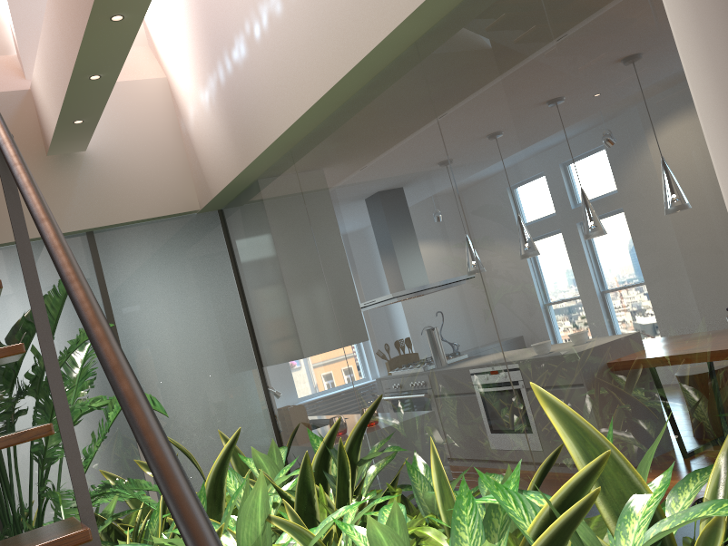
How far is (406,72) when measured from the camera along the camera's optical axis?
112 inches

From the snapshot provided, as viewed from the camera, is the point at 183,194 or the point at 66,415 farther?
the point at 183,194

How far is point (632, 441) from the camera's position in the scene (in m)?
2.24

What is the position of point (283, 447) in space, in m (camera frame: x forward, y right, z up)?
(4.06, -0.40, -0.87)

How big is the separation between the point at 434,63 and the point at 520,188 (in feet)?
1.84

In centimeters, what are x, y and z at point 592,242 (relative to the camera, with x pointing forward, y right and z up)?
(222, 63, 8)

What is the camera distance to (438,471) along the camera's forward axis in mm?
2416

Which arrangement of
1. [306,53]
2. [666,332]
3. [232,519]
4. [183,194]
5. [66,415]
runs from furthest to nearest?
1. [183,194]
2. [232,519]
3. [306,53]
4. [666,332]
5. [66,415]

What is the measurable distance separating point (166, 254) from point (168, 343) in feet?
1.69

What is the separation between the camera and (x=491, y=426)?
2.83m

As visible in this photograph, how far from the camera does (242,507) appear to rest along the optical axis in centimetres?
223

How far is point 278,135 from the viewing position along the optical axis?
354cm

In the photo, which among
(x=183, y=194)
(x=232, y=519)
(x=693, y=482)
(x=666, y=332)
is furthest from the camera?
(x=183, y=194)

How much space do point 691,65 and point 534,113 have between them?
1.60 meters

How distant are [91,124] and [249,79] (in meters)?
0.94

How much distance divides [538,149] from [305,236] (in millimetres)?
1733

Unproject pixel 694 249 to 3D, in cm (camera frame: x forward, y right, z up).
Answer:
(193, 79, 6)

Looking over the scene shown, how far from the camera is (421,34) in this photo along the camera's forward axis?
2693mm

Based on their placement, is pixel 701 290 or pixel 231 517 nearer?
pixel 701 290

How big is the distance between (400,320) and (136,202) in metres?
2.04

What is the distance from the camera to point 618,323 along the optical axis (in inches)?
86.4

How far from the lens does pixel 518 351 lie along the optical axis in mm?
2604

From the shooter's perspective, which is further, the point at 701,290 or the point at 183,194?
the point at 183,194
